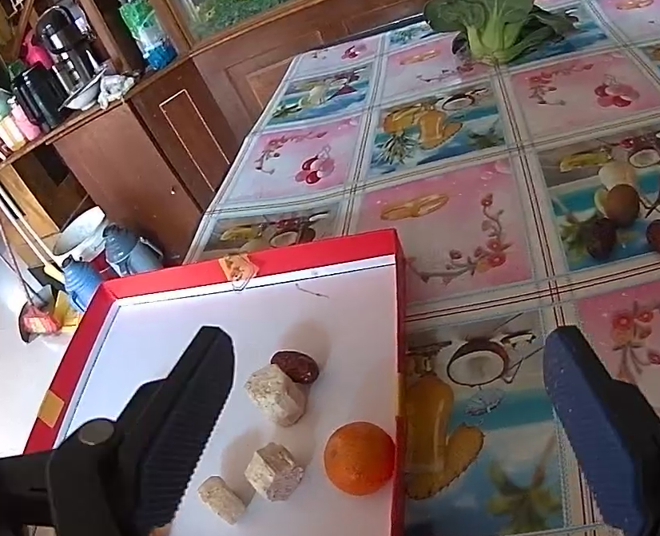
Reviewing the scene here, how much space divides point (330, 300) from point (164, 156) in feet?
4.419

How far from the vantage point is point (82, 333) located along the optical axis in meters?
0.362

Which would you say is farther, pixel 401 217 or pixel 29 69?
pixel 29 69

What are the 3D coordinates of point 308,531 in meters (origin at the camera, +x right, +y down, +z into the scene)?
(-0.013, 0.129, 0.216)

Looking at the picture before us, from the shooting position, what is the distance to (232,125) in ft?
5.150

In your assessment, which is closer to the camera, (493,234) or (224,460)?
(224,460)

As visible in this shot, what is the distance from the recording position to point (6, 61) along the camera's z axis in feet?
5.420

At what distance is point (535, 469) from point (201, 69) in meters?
1.509

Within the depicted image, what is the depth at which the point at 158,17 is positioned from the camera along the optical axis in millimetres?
1314

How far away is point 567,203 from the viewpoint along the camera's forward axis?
0.302 metres

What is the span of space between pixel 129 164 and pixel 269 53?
0.596m

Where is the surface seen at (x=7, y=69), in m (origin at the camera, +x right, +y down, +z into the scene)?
(-1.411, -0.776, 1.646)

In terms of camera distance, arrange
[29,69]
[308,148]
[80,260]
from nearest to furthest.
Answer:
[308,148], [29,69], [80,260]

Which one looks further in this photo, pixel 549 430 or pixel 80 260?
pixel 80 260

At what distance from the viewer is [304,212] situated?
0.423 m

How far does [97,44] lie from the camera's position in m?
1.500

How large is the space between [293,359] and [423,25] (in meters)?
0.555

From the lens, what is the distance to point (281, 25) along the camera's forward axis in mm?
1295

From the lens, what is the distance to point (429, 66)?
0.539m

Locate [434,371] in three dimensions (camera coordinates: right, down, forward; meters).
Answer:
(0.056, 0.057, 0.262)

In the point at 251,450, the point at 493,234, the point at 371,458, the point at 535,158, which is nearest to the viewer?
the point at 371,458

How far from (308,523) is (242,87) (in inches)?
56.95

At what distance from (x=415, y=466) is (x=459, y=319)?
9.2 centimetres
